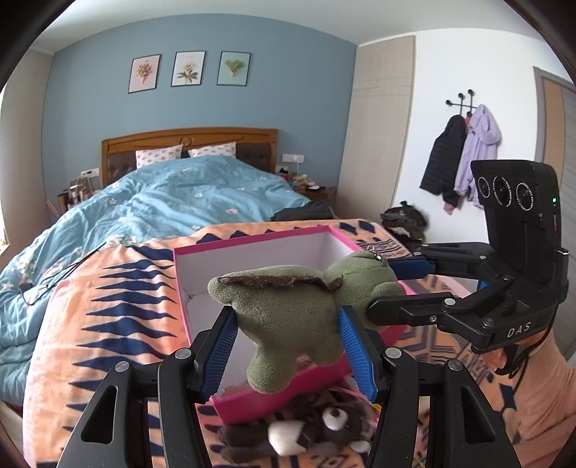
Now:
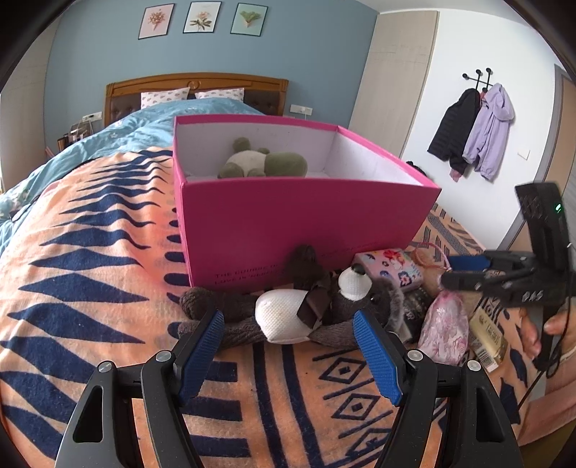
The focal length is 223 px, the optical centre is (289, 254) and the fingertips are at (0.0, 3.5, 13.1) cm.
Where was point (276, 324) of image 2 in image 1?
[284, 448]
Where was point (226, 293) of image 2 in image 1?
[247, 426]
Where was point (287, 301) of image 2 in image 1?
[289, 431]
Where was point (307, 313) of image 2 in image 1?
[303, 441]
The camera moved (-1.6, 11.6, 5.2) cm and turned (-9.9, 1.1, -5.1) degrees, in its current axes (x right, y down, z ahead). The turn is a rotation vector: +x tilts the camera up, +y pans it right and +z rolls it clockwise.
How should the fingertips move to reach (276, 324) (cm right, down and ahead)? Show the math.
In image 1: (284, 448)
Lens distortion: too large to triangulate
Estimated depth ≈ 13.7 cm
Right of the camera ≈ -0.8 cm
Down from the camera ≈ 4.5 cm
Offset = (right, down, depth) - fingertips = (-0.8, 4.5, 13.7) - (0.0, 3.5, 13.1) = (-0.8, 1.0, 0.6) cm
Between the fingers? maybe
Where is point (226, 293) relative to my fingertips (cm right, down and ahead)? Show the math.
In image 1: (247, 426)
Lens distortion: too large to triangulate
Estimated depth ≈ 15.7 cm
Right of the camera ≈ -4.7 cm
Down from the camera ≈ 2.9 cm
Offset = (right, down, depth) - fingertips = (-4.7, 2.9, 15.7) - (0.0, 3.5, 13.1) = (-4.7, -0.6, 2.6) cm
Between the fingers? no
